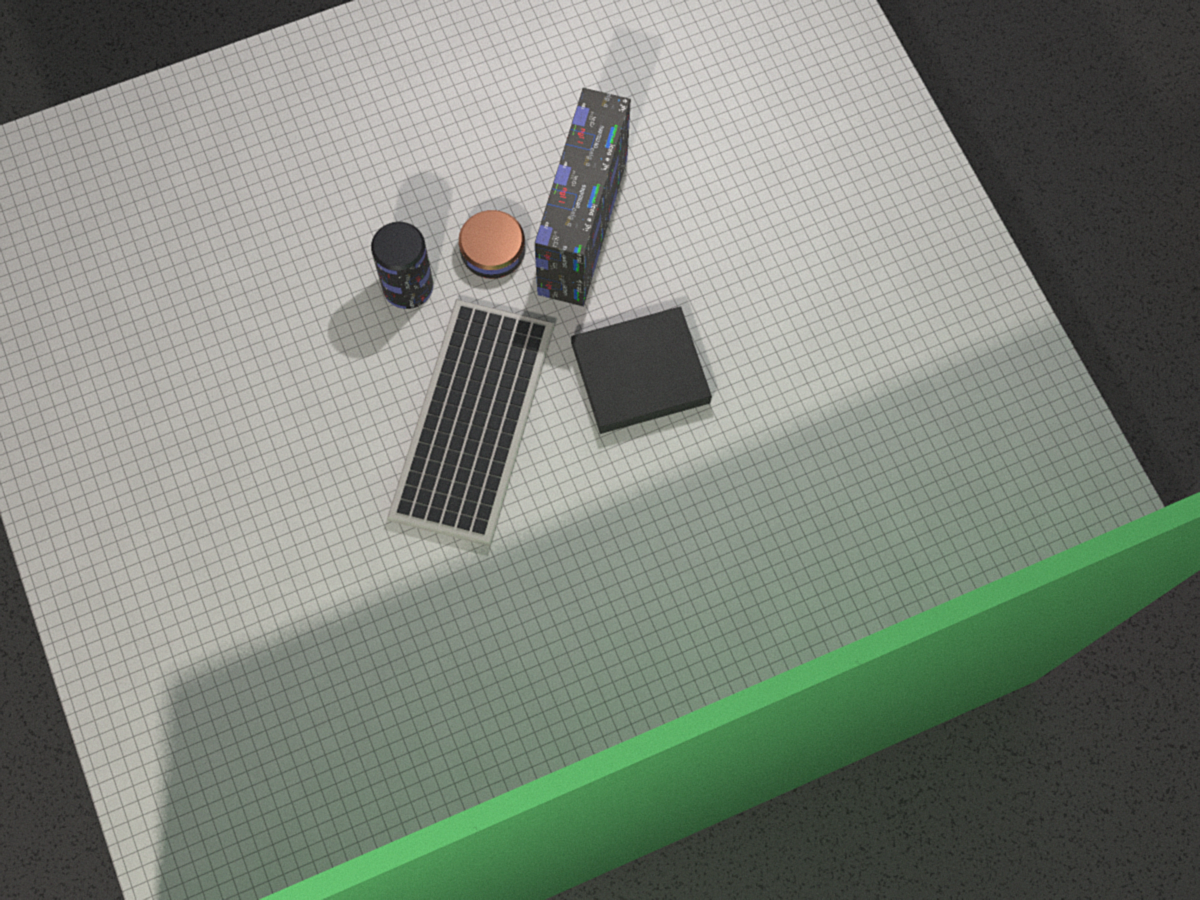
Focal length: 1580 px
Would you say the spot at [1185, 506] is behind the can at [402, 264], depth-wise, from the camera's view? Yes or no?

No.

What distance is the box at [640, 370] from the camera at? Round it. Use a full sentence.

The box at [640, 370] sits 196 cm from the camera.

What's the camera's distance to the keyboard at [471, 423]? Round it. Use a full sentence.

Measured from the camera, the keyboard at [471, 423] is 195 cm away.

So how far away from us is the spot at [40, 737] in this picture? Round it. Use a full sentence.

By my estimate, the spot at [40, 737] is 260 cm from the camera.

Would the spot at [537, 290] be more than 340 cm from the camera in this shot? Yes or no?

No.

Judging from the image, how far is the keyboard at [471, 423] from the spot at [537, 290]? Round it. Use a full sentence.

The estimated distance from the spot at [537, 290] to the keyboard at [471, 423] is 20 cm.

